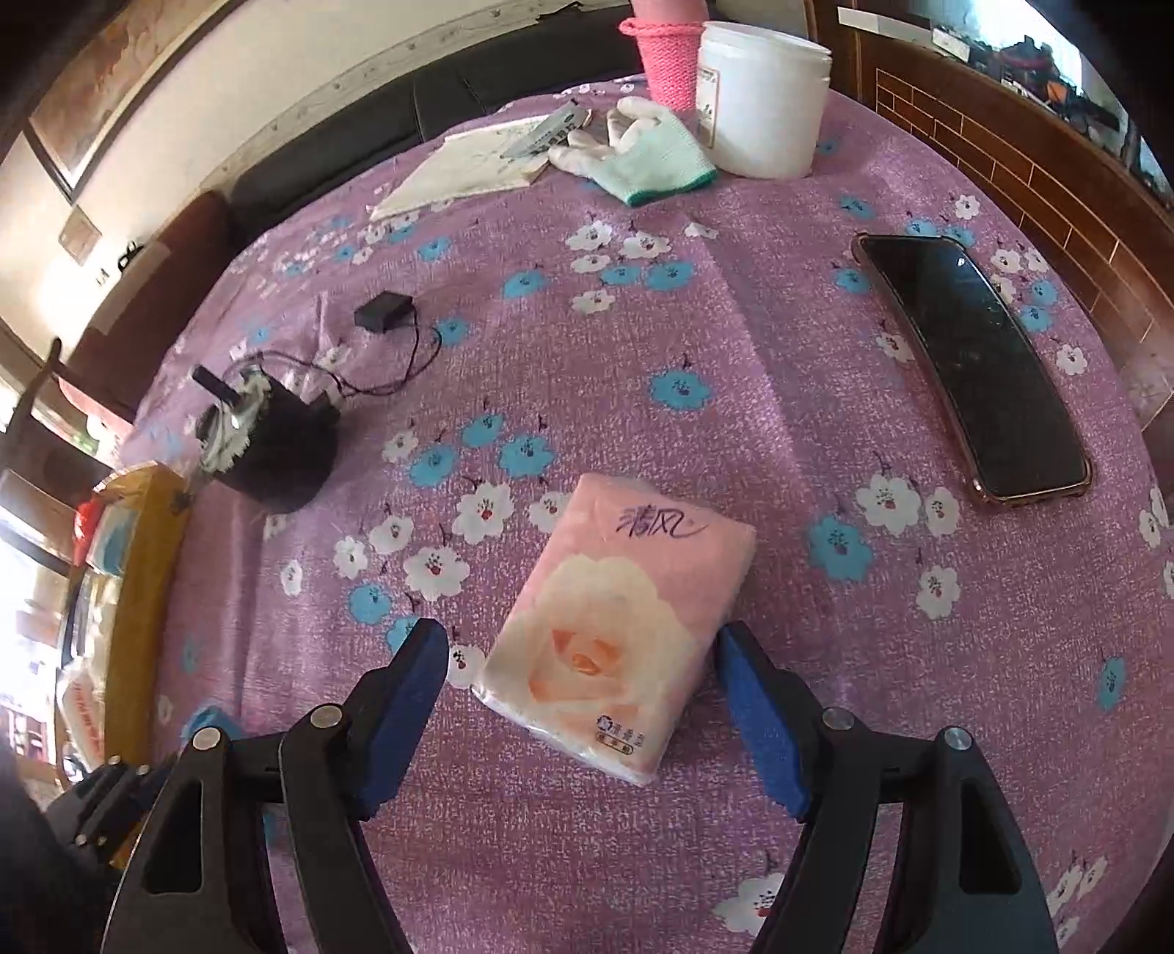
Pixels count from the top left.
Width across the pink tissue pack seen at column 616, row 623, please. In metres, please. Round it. ~0.05 metres
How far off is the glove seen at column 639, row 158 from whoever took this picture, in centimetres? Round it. ~22 centimetres
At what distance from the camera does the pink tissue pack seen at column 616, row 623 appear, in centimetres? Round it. ~11 centimetres
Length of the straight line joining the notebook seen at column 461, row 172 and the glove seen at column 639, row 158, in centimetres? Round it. ~21 centimetres
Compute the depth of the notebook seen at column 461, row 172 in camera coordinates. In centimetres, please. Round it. ~33 centimetres
